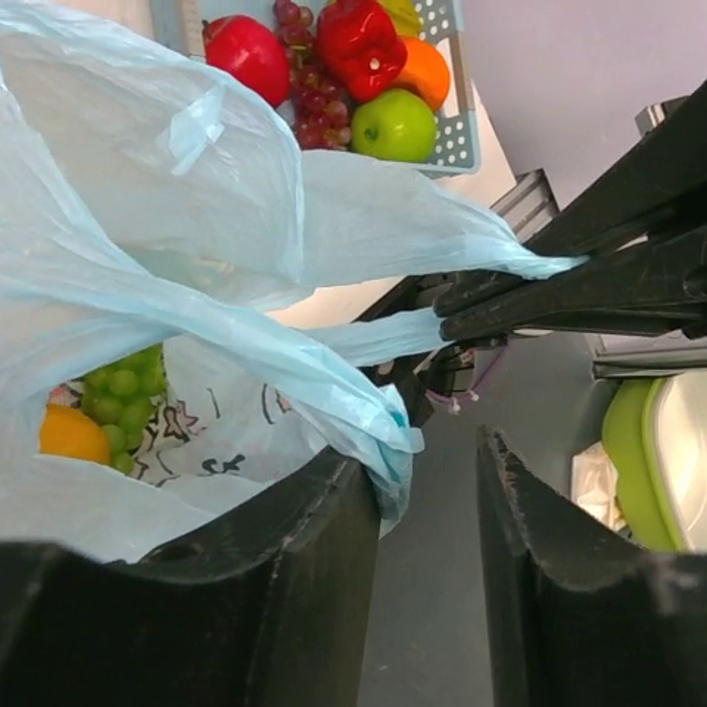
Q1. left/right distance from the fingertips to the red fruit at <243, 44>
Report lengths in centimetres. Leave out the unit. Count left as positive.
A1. 15.6

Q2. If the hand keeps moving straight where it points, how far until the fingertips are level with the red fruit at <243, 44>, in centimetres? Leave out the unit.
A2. 40.8

